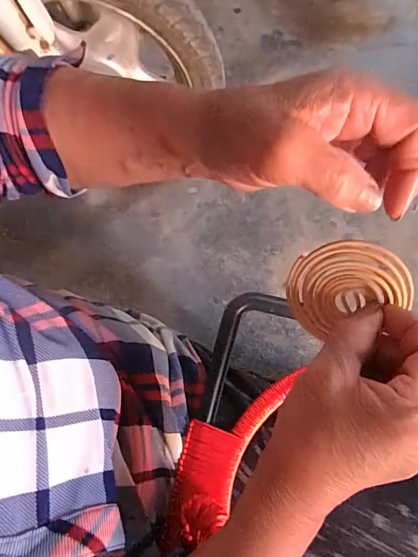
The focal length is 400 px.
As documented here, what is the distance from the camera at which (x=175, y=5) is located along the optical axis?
0.612m

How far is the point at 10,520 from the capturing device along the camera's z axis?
0.664 ft

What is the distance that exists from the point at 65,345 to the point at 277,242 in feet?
2.123

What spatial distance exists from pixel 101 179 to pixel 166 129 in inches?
3.88

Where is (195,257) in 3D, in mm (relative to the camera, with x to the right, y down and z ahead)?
(-24, -32, 848)

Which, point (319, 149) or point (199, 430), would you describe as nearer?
point (319, 149)

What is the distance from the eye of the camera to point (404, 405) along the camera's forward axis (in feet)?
0.590

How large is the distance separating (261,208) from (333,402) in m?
0.722

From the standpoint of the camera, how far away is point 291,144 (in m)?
0.193

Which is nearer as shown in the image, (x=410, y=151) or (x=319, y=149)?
(x=319, y=149)

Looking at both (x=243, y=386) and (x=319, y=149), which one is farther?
(x=243, y=386)

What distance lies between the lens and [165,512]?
0.309 metres

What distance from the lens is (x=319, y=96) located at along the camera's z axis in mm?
208

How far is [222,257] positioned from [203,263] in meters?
0.041

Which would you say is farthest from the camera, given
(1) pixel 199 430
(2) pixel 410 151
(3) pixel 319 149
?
(1) pixel 199 430

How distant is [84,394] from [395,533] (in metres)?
0.263

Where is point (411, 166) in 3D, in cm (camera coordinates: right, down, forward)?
(11.0, -5.7, 21.8)

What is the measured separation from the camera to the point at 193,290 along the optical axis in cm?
82.7

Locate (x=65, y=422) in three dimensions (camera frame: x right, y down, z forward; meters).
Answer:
(-0.086, 0.090, 0.238)

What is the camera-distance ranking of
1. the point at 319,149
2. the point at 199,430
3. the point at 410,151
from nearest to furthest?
the point at 319,149
the point at 410,151
the point at 199,430

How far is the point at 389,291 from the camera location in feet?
0.762

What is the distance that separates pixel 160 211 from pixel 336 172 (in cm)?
71.8

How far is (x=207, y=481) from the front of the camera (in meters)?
0.315
